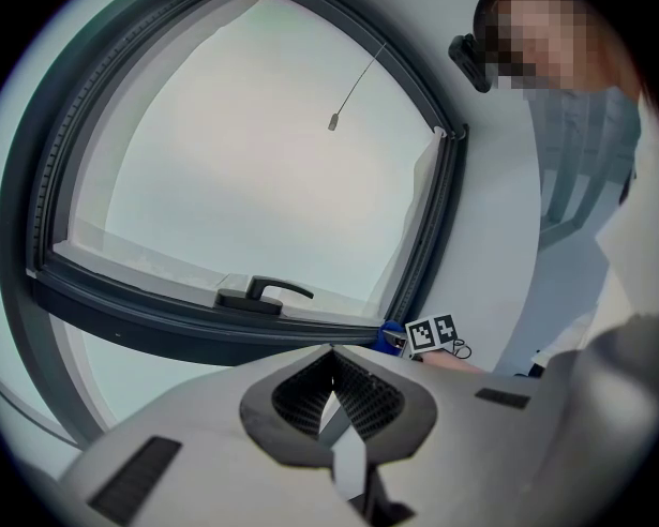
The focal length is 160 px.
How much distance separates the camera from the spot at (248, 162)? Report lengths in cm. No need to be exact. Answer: around 23 centimeters
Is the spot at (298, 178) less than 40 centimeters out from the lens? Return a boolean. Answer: true
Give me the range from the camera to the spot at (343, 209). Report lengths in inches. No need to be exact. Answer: around 14 inches
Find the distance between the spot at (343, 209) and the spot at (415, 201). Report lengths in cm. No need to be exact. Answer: around 27 centimeters
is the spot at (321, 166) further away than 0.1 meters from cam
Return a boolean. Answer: true
